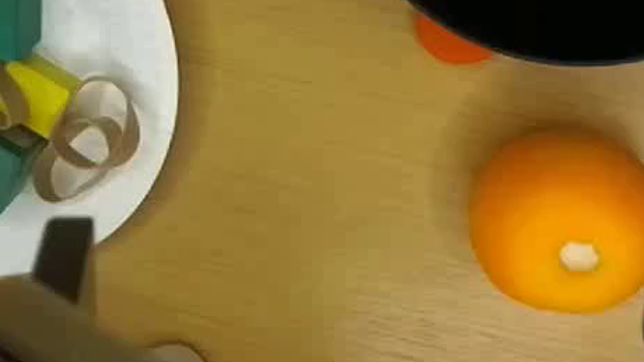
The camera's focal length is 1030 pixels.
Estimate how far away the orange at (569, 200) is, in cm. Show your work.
Real size: about 7.3 cm
Opposite edges: (542, 309), (586, 134)
Apparent size = sqrt((586 - 542)^2 + (309 - 134)^2) = 180 px
Depth = focal length * real size / apparent size = 1030 * 7.3 / 180 = 41.8 cm
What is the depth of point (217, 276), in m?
0.52
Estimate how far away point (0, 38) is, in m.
0.46
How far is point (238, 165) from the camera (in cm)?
49.4
